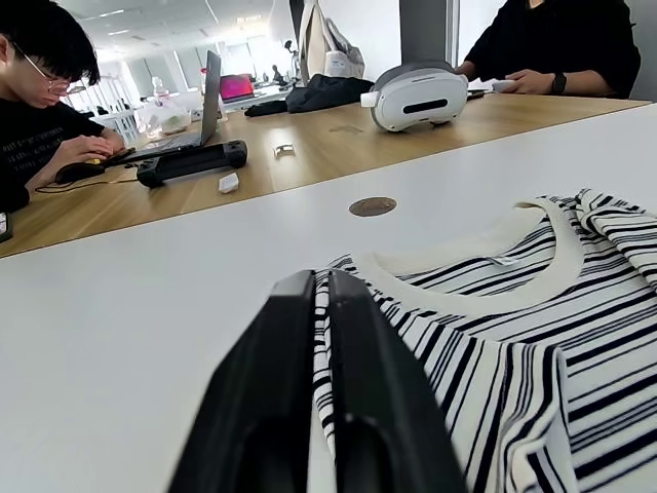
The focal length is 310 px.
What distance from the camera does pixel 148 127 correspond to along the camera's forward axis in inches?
51.13

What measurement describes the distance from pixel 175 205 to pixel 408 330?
0.416 m

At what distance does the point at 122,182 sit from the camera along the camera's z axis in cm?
65.7

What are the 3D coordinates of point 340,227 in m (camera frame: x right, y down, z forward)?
(0.010, -0.036, 0.308)

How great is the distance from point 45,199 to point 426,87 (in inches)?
30.84

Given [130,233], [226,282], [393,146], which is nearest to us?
[226,282]

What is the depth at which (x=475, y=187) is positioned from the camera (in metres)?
0.334

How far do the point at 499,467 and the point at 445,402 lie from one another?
2.9 cm

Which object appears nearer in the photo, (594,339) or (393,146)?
(594,339)

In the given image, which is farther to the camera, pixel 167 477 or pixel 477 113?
pixel 477 113

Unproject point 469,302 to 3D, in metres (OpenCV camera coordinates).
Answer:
(0.081, 0.023, 0.181)

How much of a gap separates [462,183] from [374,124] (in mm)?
435

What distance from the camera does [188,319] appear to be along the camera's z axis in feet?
0.735

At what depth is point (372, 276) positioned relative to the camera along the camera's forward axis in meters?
0.208

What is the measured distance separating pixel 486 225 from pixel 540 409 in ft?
0.571

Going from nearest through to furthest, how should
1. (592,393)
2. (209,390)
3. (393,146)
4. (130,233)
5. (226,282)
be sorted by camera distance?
(209,390)
(592,393)
(226,282)
(130,233)
(393,146)

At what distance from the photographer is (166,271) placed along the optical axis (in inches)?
11.43

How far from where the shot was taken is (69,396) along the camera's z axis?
182 millimetres

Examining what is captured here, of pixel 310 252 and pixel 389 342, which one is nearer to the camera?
pixel 389 342

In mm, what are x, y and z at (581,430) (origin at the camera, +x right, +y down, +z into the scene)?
(95, 63, 117)

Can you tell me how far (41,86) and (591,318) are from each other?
3.812 feet

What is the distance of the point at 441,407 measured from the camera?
132mm

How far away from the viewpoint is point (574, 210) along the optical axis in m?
0.237
